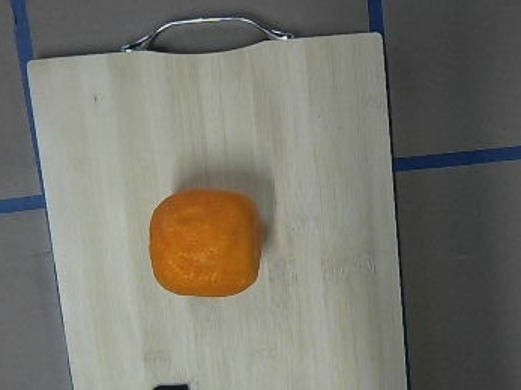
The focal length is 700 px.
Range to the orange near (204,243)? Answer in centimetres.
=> 42.1 centimetres.
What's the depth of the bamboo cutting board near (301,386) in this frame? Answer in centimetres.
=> 50.5 centimetres.
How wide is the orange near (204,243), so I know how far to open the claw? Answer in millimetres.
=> 70 millimetres.
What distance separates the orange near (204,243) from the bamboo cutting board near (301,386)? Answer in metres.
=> 0.150 metres.
